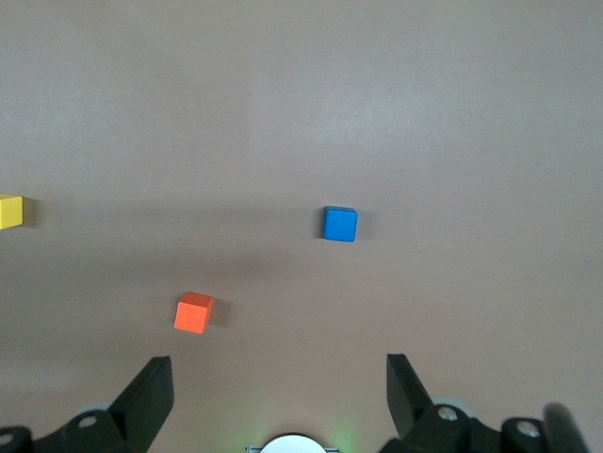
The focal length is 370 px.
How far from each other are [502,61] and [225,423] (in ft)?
2.70

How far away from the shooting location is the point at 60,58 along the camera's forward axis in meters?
0.58

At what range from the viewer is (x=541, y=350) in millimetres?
690

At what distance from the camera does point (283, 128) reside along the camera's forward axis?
60.8 centimetres

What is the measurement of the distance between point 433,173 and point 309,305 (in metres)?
0.32

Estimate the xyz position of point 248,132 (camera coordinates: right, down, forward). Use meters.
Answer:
(-0.093, -0.159, 0.609)

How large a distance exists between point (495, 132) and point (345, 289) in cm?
37.1

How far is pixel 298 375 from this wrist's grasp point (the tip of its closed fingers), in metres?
0.58

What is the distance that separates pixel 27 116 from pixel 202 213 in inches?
12.81

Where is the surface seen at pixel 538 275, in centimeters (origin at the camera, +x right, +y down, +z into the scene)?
(42.8, 8.6, 65.9)

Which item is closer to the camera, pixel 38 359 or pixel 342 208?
pixel 342 208

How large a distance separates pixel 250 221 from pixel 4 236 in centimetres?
43.7

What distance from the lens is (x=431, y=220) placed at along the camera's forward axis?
0.64 meters

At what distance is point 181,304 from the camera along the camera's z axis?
24.37 inches

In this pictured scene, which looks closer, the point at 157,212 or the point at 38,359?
the point at 157,212

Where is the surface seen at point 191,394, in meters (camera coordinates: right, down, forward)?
(-0.218, 0.324, 0.705)

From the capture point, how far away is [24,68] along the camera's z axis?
58.5 centimetres

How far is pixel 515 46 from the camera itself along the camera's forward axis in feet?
1.91

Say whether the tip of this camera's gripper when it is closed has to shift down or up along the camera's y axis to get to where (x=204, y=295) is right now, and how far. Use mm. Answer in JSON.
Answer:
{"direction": "down", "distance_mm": 64}

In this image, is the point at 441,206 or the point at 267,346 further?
the point at 267,346

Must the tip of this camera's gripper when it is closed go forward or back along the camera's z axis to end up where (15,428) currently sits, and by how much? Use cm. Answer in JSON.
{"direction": "back", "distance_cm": 6.5}

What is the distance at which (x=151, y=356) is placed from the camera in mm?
687

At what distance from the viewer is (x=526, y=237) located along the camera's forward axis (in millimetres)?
645

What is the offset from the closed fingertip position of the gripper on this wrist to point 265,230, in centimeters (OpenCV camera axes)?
(-5.7, -5.5, 47.8)

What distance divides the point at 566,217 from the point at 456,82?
310mm
